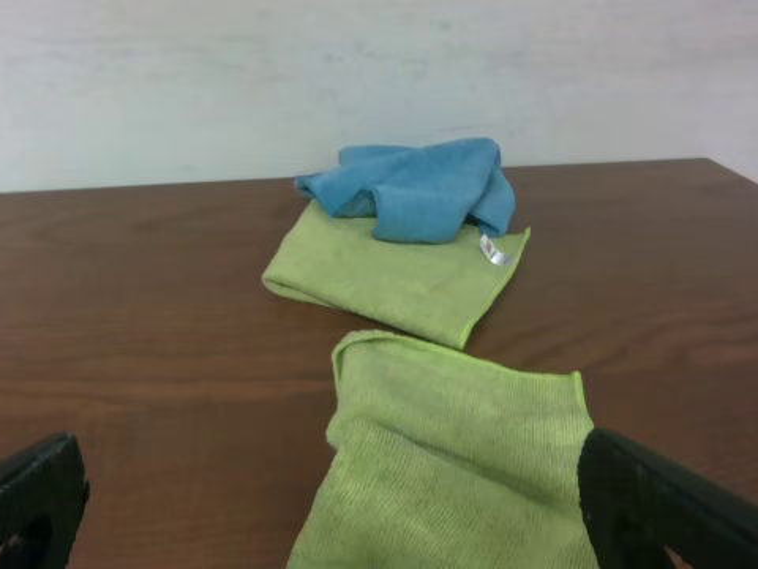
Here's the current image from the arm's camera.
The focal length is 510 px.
* **gap fingertips the small white tag near (498,258):** 38.1 centimeters
* **L/R of the cloth near (420,188) w.r.t. gripper:** right
* **forward gap from the gripper tips along the approach axis to the cloth near (420,188):** 38.1 centimeters
